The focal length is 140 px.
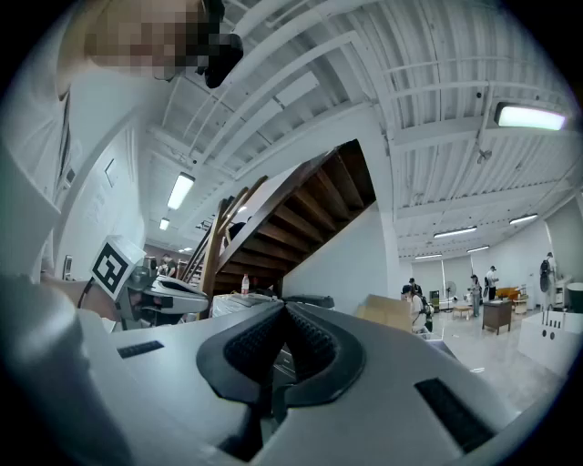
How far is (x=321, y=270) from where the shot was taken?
212.5 centimetres

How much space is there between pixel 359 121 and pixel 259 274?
2258 mm

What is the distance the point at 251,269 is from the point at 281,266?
1.662 ft

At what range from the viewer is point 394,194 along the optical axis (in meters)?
1.467

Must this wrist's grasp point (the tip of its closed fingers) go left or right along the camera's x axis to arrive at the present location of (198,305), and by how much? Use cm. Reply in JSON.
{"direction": "left", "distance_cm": 13.7}

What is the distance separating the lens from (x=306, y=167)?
3.814 feet

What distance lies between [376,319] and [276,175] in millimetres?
1776

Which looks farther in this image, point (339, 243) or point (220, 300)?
point (339, 243)

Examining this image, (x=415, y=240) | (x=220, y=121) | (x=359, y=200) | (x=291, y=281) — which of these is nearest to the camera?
(x=220, y=121)

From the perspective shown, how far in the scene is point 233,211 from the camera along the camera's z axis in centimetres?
162.0

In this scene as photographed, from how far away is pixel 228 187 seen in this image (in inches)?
64.82

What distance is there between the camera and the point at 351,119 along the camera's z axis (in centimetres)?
76.6

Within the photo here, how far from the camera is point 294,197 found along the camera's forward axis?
53.19 inches

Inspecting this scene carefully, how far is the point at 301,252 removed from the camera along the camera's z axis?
90.78 inches

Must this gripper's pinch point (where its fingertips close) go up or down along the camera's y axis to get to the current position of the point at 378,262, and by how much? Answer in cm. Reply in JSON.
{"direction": "down", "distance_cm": 36.1}

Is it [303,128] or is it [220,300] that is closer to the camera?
[303,128]

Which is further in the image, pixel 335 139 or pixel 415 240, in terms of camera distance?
pixel 415 240

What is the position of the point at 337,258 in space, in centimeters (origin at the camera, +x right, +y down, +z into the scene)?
(72.7, 38.9, 204.0)

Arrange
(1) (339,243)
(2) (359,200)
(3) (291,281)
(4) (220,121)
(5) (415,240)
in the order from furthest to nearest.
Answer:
(5) (415,240) → (3) (291,281) → (1) (339,243) → (2) (359,200) → (4) (220,121)

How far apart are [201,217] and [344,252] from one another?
9.160 feet

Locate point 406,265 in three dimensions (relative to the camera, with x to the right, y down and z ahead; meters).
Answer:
(5.464, 1.525, 5.243)

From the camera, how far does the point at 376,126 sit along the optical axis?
0.769 meters

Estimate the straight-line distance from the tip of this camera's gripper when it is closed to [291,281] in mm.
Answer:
2423

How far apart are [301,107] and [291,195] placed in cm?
76.8

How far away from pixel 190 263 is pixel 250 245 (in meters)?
1.626

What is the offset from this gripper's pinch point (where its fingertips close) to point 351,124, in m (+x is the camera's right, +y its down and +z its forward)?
(0.450, -0.846, 0.694)

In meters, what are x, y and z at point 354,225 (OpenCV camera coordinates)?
(1.002, -0.119, 2.020)
